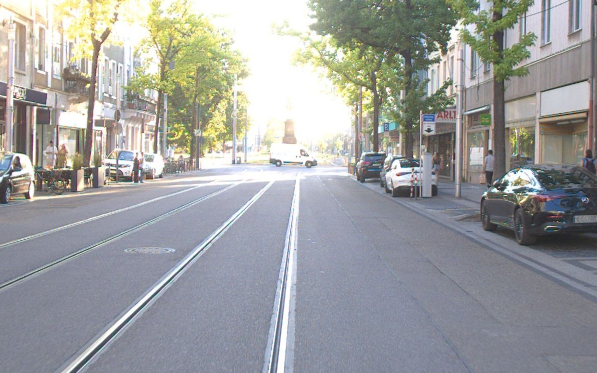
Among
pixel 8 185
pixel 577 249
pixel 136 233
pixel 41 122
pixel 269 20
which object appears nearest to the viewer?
pixel 577 249

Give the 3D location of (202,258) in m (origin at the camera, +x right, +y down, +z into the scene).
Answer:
(-1.38, 1.00, 11.82)

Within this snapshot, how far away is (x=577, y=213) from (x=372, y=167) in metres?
35.7

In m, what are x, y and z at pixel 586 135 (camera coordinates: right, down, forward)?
(11.07, -1.87, 30.90)

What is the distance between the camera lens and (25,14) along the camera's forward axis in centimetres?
4000

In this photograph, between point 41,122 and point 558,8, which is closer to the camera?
point 558,8

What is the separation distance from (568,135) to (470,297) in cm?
2387

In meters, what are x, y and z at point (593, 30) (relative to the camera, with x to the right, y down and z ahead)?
(9.28, -4.65, 25.07)

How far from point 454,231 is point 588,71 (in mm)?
11368

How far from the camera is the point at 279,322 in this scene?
7.49 metres

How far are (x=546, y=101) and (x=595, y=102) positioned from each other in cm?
509

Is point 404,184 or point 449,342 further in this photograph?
point 404,184

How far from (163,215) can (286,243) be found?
22.0ft

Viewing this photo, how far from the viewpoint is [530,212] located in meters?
14.3

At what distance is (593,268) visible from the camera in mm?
11698

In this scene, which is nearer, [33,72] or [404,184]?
[404,184]

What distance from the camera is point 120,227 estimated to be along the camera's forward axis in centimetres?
1651

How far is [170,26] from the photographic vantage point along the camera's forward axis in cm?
5083

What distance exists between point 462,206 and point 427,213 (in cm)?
304

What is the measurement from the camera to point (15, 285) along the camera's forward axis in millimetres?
9228

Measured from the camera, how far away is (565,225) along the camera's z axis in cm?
1413

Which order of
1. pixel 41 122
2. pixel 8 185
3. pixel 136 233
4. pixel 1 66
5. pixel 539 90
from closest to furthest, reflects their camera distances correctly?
pixel 136 233
pixel 8 185
pixel 539 90
pixel 1 66
pixel 41 122

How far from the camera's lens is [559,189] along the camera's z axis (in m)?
14.3
